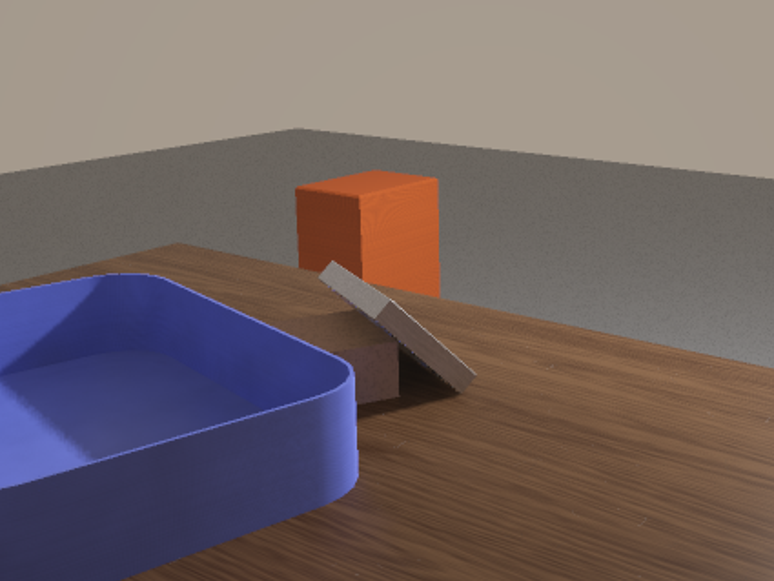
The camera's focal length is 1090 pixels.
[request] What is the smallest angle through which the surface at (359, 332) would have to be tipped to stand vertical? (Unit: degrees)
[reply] about 90 degrees
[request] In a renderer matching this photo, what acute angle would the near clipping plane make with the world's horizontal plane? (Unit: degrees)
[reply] about 74 degrees
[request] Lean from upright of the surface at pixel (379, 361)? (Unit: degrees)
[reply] about 0 degrees
